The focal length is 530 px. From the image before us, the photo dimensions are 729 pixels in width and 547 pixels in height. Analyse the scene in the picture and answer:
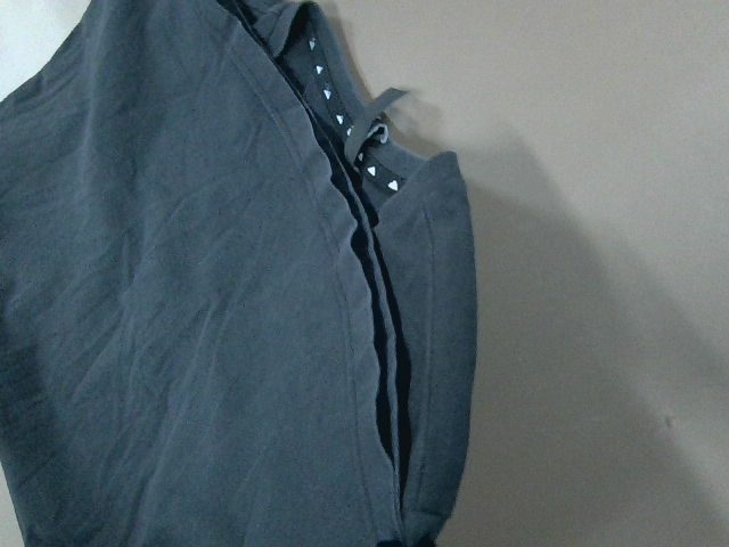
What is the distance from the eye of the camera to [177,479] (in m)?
0.306

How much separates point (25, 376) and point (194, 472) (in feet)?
0.567

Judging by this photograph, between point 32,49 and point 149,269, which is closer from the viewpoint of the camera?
point 149,269

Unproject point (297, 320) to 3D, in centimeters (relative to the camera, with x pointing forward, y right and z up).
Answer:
(29.0, -3.7, -2.7)

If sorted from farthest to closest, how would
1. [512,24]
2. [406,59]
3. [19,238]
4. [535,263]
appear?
[19,238] → [406,59] → [512,24] → [535,263]

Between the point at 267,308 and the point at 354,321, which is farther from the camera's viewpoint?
the point at 267,308

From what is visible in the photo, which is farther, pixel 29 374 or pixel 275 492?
pixel 29 374

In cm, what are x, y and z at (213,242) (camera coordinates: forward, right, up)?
(33.1, -9.6, 1.9)

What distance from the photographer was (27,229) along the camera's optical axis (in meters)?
0.412

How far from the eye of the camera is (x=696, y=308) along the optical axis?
0.752 feet

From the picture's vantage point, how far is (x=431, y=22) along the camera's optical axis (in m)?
0.321

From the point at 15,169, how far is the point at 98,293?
0.146 metres

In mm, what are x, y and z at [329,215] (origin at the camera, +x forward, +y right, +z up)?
(301, -21, 32)

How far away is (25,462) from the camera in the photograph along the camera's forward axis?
14.23 inches

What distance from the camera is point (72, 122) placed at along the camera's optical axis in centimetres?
40.9

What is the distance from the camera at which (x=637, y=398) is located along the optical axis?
23.4cm

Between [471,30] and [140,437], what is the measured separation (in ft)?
1.046

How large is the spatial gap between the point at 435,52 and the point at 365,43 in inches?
1.96

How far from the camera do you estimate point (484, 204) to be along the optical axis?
28.5 cm

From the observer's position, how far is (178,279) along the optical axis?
0.337 metres

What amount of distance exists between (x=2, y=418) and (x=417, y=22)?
39.4cm

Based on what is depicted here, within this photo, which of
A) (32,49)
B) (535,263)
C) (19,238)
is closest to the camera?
(535,263)

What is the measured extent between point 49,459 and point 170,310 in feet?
0.468
